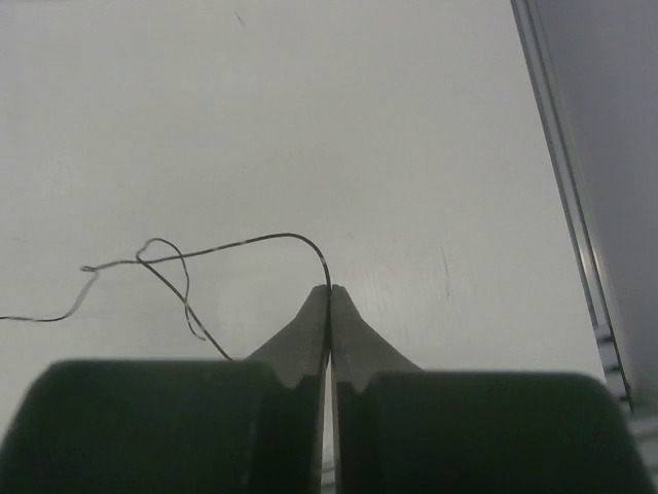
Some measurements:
(1) I'd like the distance from the camera to the surface at (x=245, y=204). [cm] Roughly is fine.
Solution: 41 cm
(2) Is it the surface at (x=300, y=137) or the surface at (x=204, y=337) that's closer to the camera?
Solution: The surface at (x=204, y=337)
(3) Please report the distance between the lens and the surface at (x=382, y=239). [cm] Roughly is fine.
Solution: 42 cm
